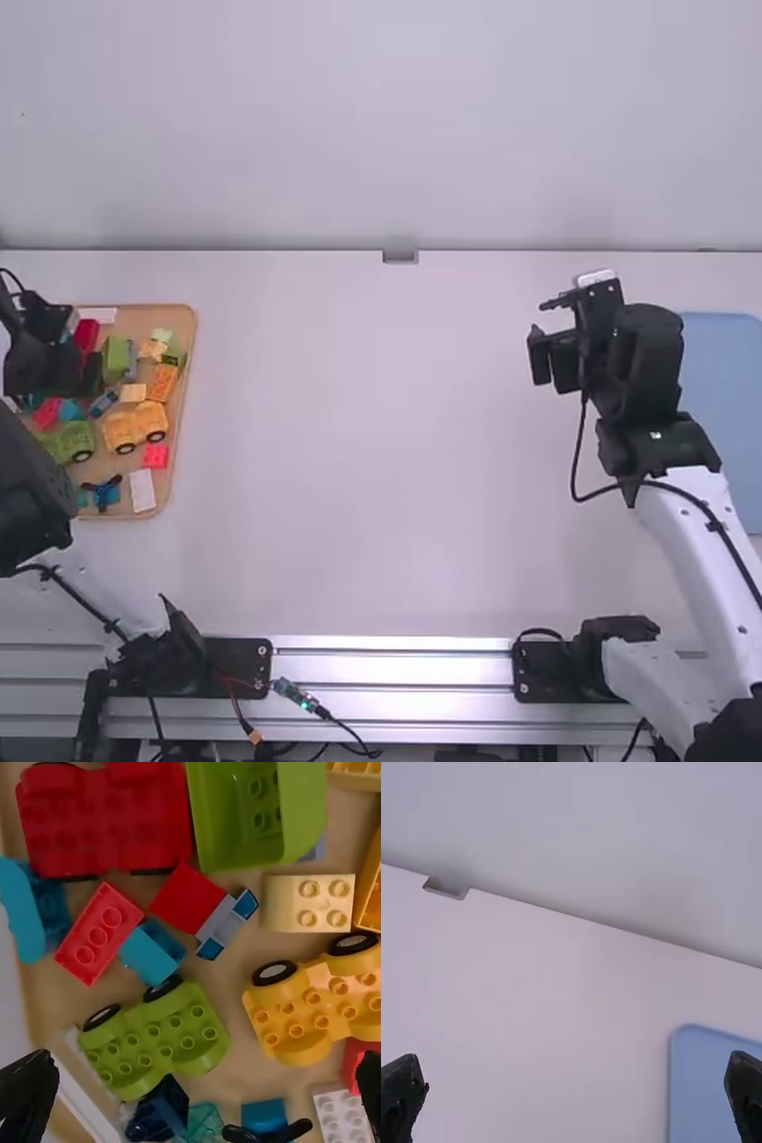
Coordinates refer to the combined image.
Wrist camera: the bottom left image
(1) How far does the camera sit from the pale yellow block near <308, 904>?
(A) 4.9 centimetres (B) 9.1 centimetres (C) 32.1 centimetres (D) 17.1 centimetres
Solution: (D)
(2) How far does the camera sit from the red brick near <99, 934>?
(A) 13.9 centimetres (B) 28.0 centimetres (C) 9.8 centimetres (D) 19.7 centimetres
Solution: (D)
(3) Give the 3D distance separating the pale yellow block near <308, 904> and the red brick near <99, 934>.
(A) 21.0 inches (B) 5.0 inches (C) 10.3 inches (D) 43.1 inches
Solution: (B)
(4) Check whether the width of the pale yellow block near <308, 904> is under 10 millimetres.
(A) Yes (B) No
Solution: (B)
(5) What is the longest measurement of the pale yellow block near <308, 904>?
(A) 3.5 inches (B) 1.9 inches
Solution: (B)
